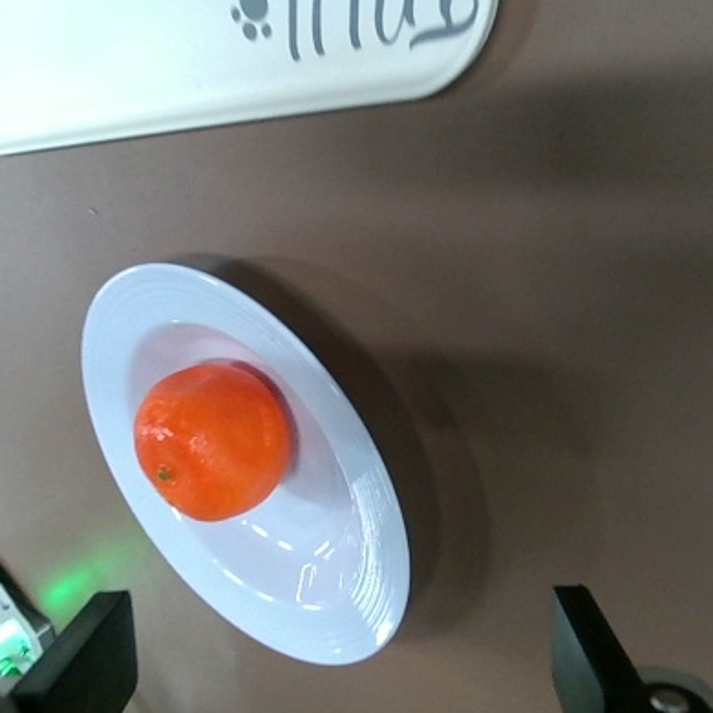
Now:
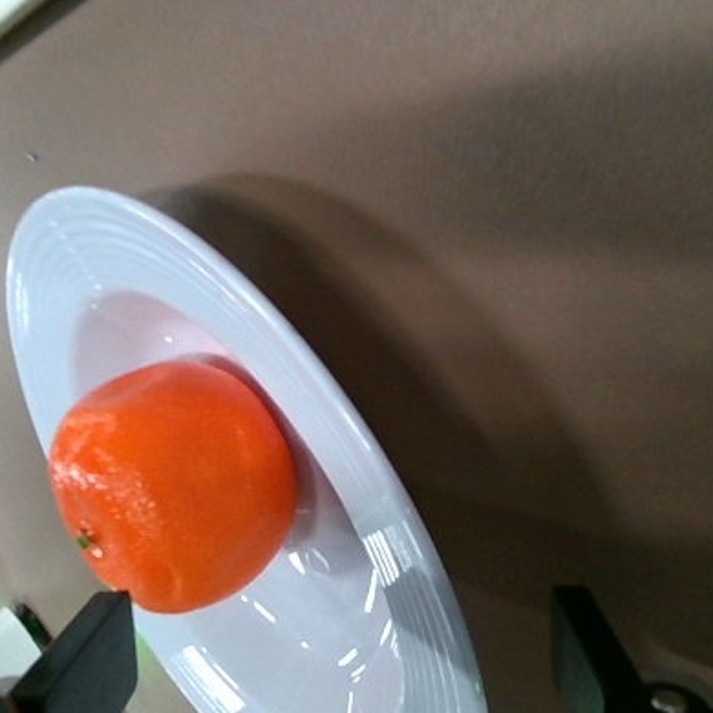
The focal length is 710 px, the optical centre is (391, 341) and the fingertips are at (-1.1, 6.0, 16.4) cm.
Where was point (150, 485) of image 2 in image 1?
[214, 441]
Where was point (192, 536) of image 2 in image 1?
[235, 472]
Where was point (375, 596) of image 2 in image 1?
[343, 506]
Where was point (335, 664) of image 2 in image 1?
[310, 554]
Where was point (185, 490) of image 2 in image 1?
[232, 444]
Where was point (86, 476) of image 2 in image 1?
[173, 436]
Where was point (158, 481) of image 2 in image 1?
[219, 439]
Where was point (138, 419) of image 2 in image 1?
[204, 403]
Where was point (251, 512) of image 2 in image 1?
[270, 457]
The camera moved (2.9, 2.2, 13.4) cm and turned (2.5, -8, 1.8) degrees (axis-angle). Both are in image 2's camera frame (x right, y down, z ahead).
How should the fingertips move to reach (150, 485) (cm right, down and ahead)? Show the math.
Match in image 1: (214, 441)
Lens distortion: small
With the camera's turn undone = (214, 441) rotated by (-2.5, 8, -1.8) degrees = (319, 474)
Disparity in x = 319 − 150 = 169 px
Pixels from centre = 319 − 391 = -72 px
Depth = (focal length × move right − pixels from centre × move ahead) / disparity = (710 × 2.9 − (-72) × 13.4) / 169 = (2059 − (-964.8)) / 169 = 3023.8 / 169 = 17.9 cm
Right of the camera = (x − centre x) × depth / focal length = (150 − 391) × 17.9 / 710 = -6.1 cm
Down from the camera = (y − centre y) × depth / focal length = (485 − 341) × 17.9 / 710 = 3.6 cm
From the fingertips = (right, down, depth) − fingertips = (-6.1, 3.6, 17.9) − (-1.1, 6.0, 16.4) = (-5.0, -2.4, 1.5) cm
Would closing now pinch that exact spot? no
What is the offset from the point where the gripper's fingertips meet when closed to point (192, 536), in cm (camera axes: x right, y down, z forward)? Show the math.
Match in image 1: (235, 472)
Lens distortion: small
With the camera's turn undone = (235, 472) rotated by (-2.5, 8, -1.8) degrees = (340, 505)
Disparity in x = 340 − 192 = 148 px
Pixels from centre = 340 − 391 = -51 px
Depth = (focal length × move right − pixels from centre × move ahead) / disparity = (710 × 2.9 − (-51) × 13.4) / 148 = (2059 − (-683.4)) / 148 = 2742.4 / 148 = 18.5 cm
Right of the camera = (x − centre x) × depth / focal length = (192 − 391) × 18.5 / 710 = -5.2 cm
Down from the camera = (y − centre y) × depth / focal length = (536 − 341) × 18.5 / 710 = 5.1 cm
From the fingertips = (right, down, depth) − fingertips = (-5.2, 5.1, 18.5) − (-1.1, 6.0, 16.4) = (-4.1, -0.9, 2.1) cm
Would closing now pinch that exact spot? no
